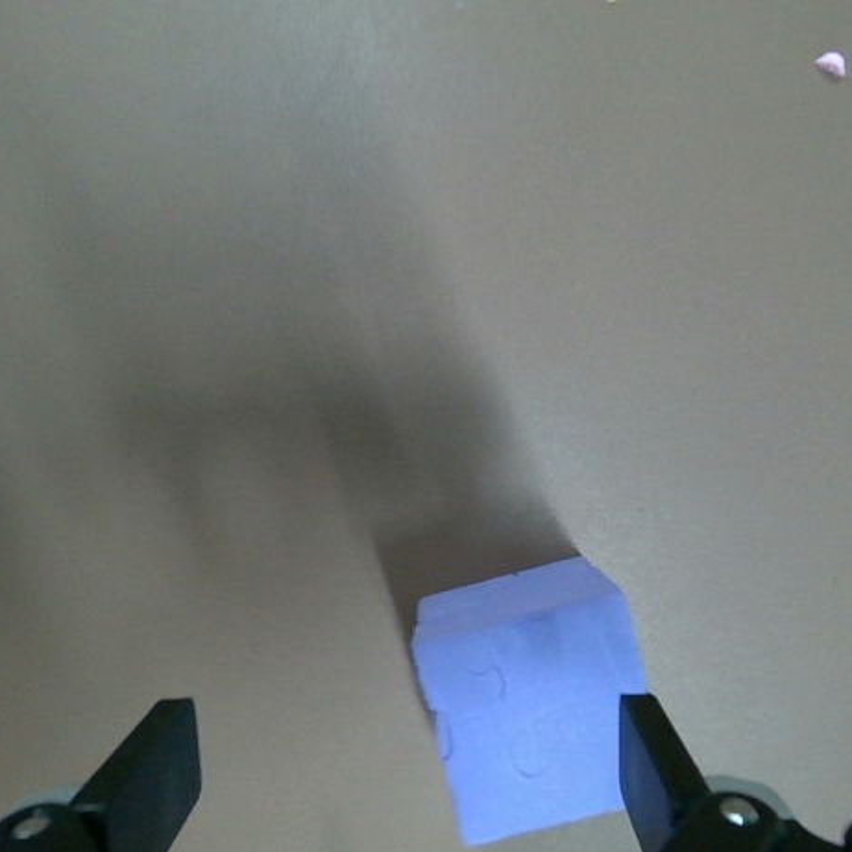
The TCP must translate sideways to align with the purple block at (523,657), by 2.9 cm right.
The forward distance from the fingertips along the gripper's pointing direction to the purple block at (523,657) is 2.9 cm.
